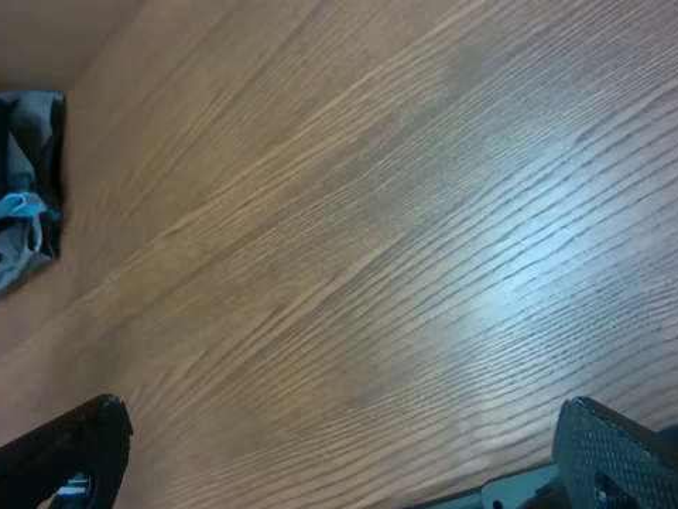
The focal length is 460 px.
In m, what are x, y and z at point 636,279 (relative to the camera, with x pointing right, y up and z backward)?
(0.200, -0.017, -0.305)

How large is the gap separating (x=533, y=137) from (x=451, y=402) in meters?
0.22

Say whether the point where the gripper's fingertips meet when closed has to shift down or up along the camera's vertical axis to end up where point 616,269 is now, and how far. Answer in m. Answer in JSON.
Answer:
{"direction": "up", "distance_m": 0.024}

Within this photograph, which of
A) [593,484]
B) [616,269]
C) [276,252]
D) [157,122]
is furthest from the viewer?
[157,122]

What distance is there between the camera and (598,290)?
1.035 feet

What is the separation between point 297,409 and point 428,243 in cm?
19.9

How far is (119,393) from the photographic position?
579mm

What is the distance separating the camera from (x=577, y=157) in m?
0.34

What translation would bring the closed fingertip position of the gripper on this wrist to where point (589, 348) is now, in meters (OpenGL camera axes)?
(0.173, -0.030, -0.219)

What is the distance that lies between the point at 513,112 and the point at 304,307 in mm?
253

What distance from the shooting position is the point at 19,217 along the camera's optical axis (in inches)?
26.60

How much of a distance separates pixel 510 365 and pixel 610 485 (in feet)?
0.90

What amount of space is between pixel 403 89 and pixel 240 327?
0.29m

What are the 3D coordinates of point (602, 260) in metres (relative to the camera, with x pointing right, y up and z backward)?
(0.184, -0.004, -0.317)

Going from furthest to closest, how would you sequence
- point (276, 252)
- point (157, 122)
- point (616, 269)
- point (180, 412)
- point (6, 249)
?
point (6, 249), point (157, 122), point (180, 412), point (276, 252), point (616, 269)

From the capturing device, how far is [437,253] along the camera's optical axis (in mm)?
383

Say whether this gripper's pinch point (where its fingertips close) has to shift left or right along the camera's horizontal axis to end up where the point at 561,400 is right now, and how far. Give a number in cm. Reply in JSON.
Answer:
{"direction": "right", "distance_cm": 15.5}

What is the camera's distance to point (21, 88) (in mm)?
741

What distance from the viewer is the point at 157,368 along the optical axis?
0.55 meters

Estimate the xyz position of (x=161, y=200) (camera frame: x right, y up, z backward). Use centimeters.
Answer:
(-22.9, 7.0, -59.2)

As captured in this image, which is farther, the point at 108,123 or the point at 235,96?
the point at 108,123

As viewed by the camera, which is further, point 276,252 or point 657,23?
point 276,252

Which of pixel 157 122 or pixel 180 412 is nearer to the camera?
pixel 180 412

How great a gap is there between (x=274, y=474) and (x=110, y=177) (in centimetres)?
47.6

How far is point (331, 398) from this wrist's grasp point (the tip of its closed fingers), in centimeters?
33.5

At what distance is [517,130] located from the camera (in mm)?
361

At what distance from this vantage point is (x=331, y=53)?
1.561 ft
